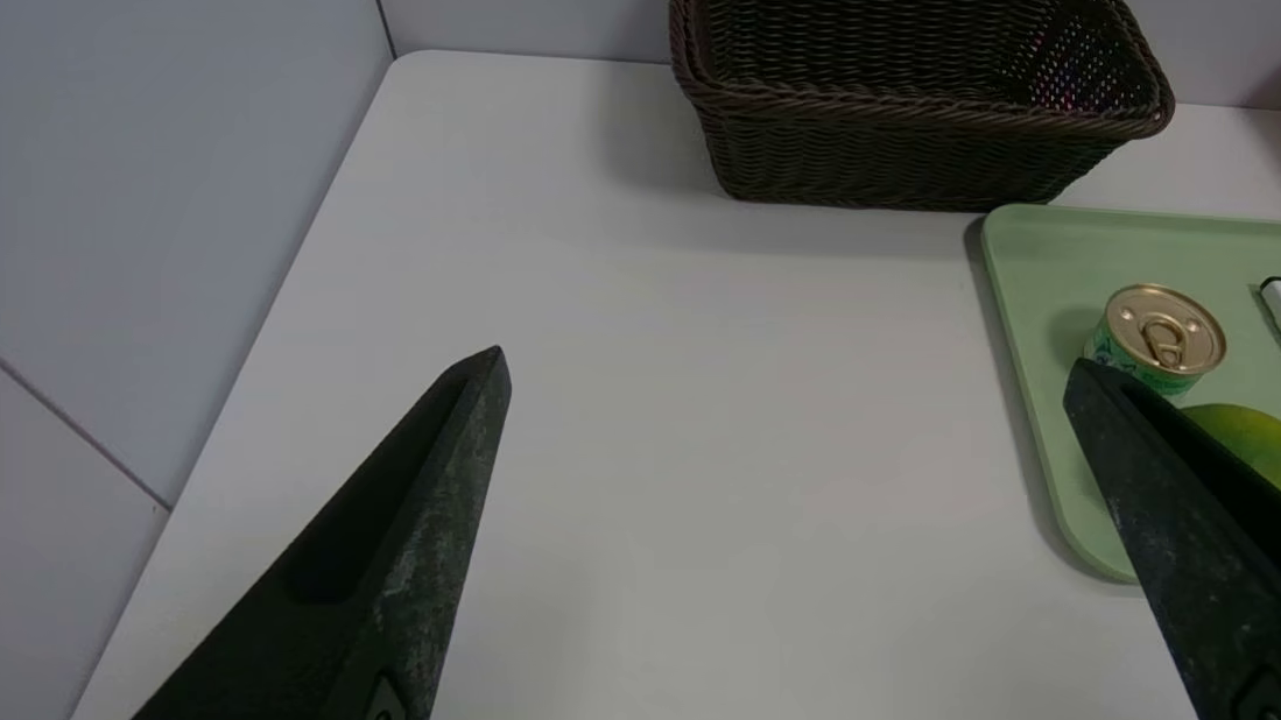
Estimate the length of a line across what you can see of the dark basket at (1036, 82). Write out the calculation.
True span ≈ 28.4 cm
Edge pixels: (684, 92), (1170, 92)
Span in pixels = 1170 − 684 = 486 px
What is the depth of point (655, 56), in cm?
58.9
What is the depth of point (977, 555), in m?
0.357
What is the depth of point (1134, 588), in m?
0.353
